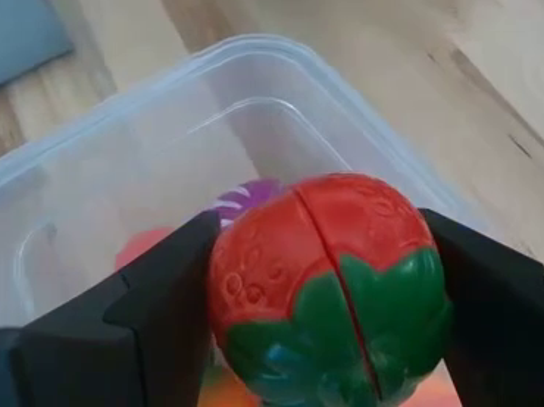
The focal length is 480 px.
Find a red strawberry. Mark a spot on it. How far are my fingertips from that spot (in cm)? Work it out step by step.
Where the fingertips would meet: pixel (317, 226), depth ≈ 10.9 cm
Red strawberry: pixel (327, 278), depth ≈ 7.4 cm
Forward = object depth - fingertip depth = 7.4 - 10.9 = -3.5 cm
Right of the fingertips ≈ -0.2 cm
Down from the fingertips ≈ 0.2 cm
Distance = √(forward² + right² + down²) = √((-3.5)² + (-0.2)² + 0.2²) = 3.5 cm
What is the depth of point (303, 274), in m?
0.07
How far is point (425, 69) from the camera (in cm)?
25.6
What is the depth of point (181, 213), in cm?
21.8
